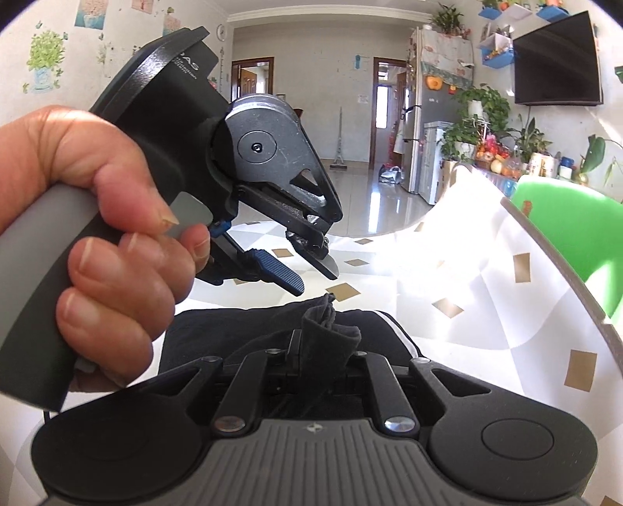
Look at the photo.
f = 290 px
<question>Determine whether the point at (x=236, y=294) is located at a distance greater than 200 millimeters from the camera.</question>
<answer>yes</answer>
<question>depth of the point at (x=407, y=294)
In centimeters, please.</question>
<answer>45.7 centimeters</answer>
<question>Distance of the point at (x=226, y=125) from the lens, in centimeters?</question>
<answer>13.3 centimeters</answer>
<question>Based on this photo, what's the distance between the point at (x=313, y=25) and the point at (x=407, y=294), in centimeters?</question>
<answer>525.9 centimeters</answer>
